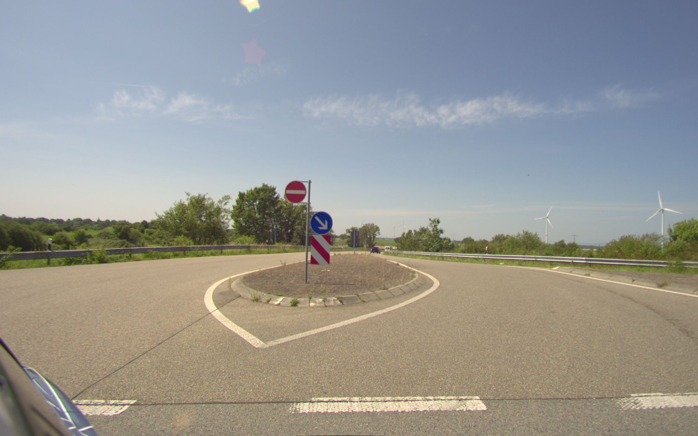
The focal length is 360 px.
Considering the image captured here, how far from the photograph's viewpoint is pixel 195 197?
32.4m

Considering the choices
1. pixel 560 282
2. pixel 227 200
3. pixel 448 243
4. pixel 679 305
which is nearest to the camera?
pixel 679 305

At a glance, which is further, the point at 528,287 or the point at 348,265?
the point at 348,265

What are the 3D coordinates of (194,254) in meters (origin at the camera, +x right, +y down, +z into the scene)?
(-9.38, 2.31, 22.78)

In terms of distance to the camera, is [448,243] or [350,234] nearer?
[350,234]

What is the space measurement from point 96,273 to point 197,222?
731 inches

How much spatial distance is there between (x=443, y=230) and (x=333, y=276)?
40147mm

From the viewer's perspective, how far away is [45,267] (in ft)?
45.9

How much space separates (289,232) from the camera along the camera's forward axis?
52357 mm

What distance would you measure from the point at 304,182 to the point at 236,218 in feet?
117

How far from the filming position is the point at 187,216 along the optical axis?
29.9 m

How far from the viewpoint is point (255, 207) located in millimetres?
46822

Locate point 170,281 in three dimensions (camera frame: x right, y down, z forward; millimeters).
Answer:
(-5030, 1833, 10525)

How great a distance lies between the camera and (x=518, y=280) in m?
11.5

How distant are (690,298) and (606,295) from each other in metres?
1.65

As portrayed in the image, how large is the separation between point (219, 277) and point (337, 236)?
15.6ft

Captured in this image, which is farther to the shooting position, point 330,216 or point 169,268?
point 169,268

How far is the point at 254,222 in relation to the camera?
4317 cm

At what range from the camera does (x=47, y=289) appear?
29.2 feet

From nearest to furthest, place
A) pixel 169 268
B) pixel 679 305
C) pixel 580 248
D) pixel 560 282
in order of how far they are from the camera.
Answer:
pixel 679 305, pixel 560 282, pixel 169 268, pixel 580 248

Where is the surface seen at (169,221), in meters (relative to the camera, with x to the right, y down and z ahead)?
(-14.44, 0.36, 30.10)

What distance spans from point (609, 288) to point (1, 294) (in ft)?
49.1

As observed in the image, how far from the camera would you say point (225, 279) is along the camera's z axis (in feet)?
36.9
